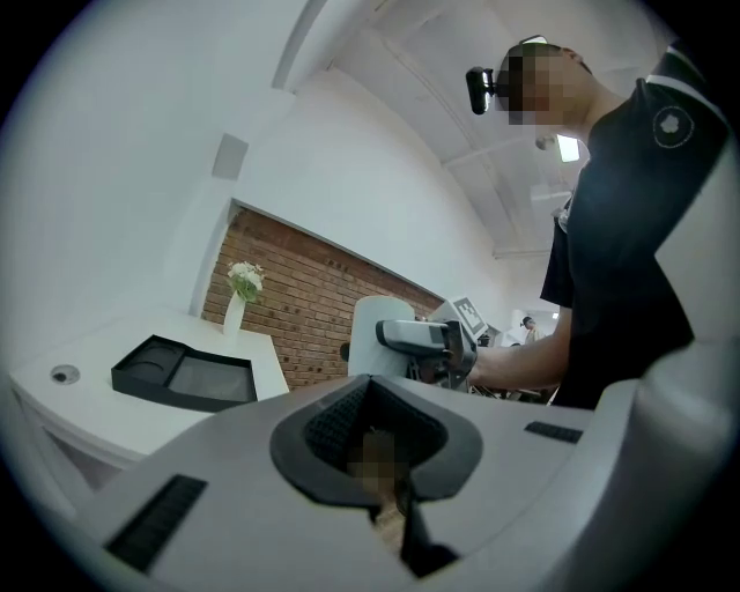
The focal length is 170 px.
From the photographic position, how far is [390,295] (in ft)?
5.178

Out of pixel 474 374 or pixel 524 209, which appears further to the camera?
pixel 524 209

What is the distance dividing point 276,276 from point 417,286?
1.191 meters

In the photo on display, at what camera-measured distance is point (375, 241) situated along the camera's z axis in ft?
4.183

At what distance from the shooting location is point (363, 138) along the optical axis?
1140 mm

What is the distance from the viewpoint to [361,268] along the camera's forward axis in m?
1.385

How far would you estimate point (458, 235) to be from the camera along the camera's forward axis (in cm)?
198.1

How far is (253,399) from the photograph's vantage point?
0.323 meters

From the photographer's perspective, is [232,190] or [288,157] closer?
[232,190]

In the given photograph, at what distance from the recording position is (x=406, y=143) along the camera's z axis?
4.621 feet

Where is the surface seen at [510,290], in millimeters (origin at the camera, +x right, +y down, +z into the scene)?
(3532, -49, 3691)

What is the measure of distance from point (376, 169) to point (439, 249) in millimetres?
1014

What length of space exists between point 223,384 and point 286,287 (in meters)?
0.806

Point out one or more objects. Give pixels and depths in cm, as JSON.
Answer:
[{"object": "cup", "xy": [368, 315], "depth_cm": 18.9}]

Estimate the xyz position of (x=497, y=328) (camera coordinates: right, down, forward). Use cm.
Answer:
(275.3, 77.9, 322.7)

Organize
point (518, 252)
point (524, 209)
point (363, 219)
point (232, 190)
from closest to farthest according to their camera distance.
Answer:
point (232, 190), point (363, 219), point (524, 209), point (518, 252)

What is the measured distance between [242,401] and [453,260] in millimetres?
2163

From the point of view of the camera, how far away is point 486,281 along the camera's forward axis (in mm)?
2600
